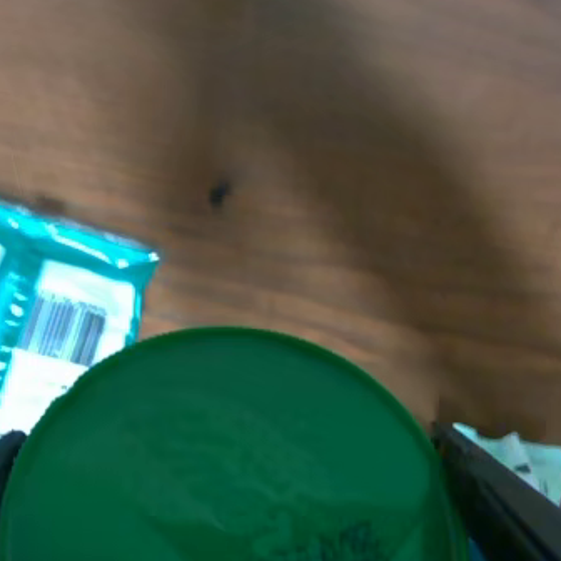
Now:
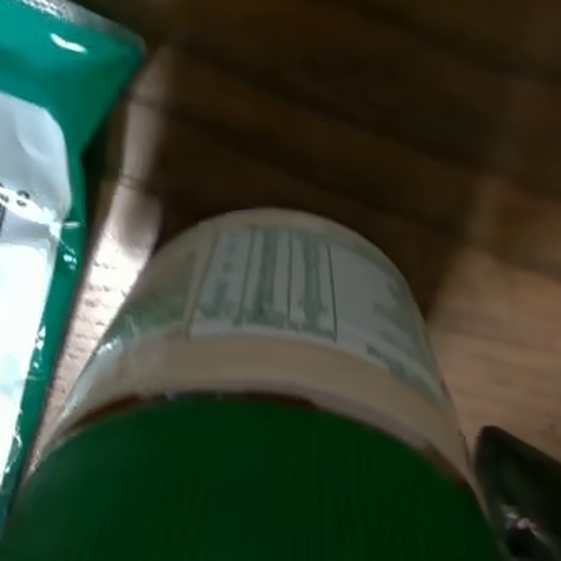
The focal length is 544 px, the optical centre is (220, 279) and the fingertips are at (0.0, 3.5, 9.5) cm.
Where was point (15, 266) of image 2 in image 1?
[106, 343]
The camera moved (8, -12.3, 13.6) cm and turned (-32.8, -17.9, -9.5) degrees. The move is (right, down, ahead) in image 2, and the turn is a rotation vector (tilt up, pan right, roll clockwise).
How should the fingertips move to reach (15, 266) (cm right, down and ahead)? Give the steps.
Same point in image 1: (106, 343)
Lens distortion: small
Without the rotation = (106, 343) rotated by (32.8, 17.9, 9.5) degrees = (298, 6)
Disparity in x = 298 - 15 = 283 px
Pixels from centre = 298 - 220 = 78 px
Depth = (focal length * move right - pixels from centre * move ahead) / disparity = (544 * 8 - 78 * 13.6) / 283 = (4352 - 1060.8) / 283 = 3291.2 / 283 = 11.6 cm
Right of the camera = (x - centre x) * depth / focal length = (15 - 220) * 11.6 / 544 = -4.4 cm
Down from the camera = (y - centre y) * depth / focal length = (266 - 279) * 11.6 / 544 = -0.3 cm
From the fingertips = (right, down, depth) - fingertips = (-4.4, -0.3, 11.6) - (0.0, 3.5, 9.5) = (-4.4, -3.8, 2.1) cm
Between the fingers? no
